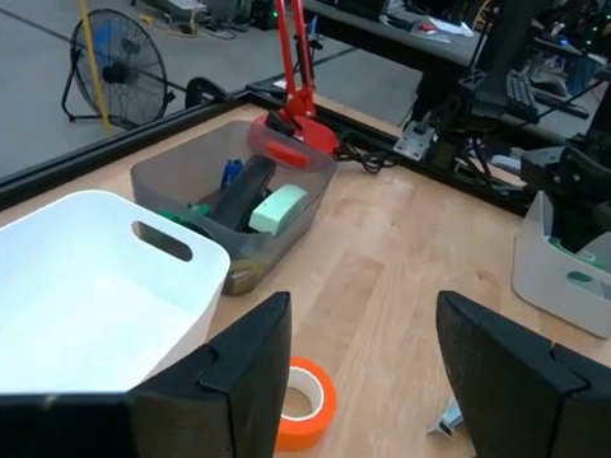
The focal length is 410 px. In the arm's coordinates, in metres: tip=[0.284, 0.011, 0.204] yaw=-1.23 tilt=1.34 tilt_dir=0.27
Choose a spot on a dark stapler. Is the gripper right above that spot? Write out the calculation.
Dark stapler: at (238, 191)
Where the gripper would land: below the image
Offset right in the image ≈ -0.059 m
Offset up in the image ≈ 0.301 m
Image right, in the arm's axes = (cos(yaw), sin(yaw)) = (cos(-1.23), sin(-1.23)) = (0.334, -0.942)
Image up, in the arm's axes = (-sin(yaw), cos(yaw)) = (0.942, 0.334)
Move = offset right * image right + offset up * image up = -0.059 * (0.334, -0.942) + 0.301 * (0.942, 0.334) = (0.264, 0.156) m
Goal = tip + move = (0.284, 0.011) + (0.264, 0.156) = (0.548, 0.167) m
Length of the move = sqrt(0.264^2 + 0.156^2) = 0.307 m
Lined up (within 0.02 m)? 0.307 >= 0.02, so no
